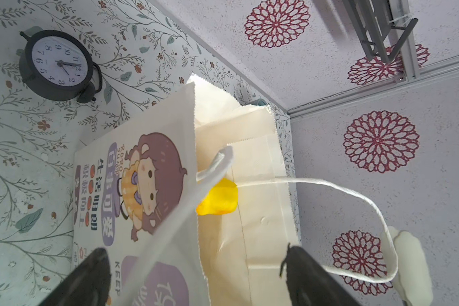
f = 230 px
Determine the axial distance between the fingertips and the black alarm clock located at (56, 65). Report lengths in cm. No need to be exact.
27 centimetres.

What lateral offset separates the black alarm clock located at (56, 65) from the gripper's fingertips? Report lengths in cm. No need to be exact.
Left: 20 centimetres.

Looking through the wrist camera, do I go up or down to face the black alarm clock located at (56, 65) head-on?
Up.

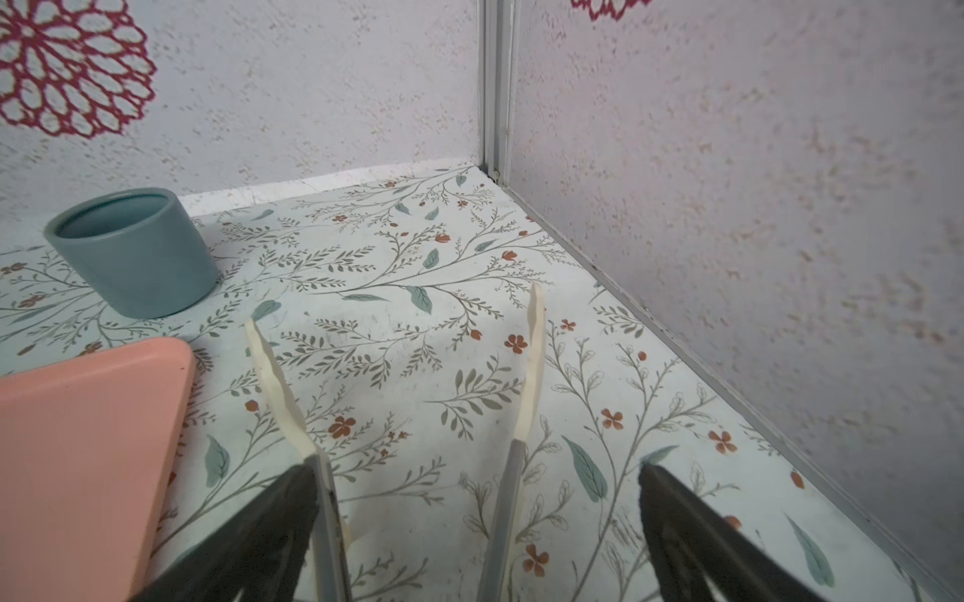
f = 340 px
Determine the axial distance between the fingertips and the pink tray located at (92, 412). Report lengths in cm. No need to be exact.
10 centimetres.

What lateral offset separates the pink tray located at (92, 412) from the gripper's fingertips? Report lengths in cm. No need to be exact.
Left: 24 centimetres.

